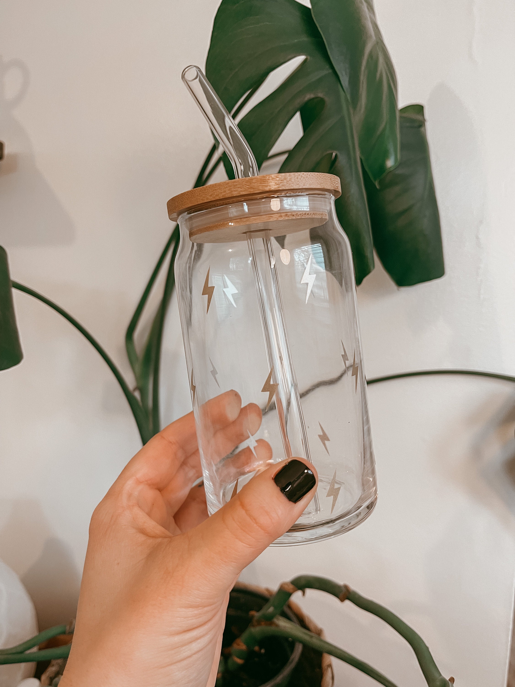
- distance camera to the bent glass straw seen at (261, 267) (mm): 238
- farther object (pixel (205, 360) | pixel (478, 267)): pixel (478, 267)
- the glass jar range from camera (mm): 248
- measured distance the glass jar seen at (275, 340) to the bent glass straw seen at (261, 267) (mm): 33
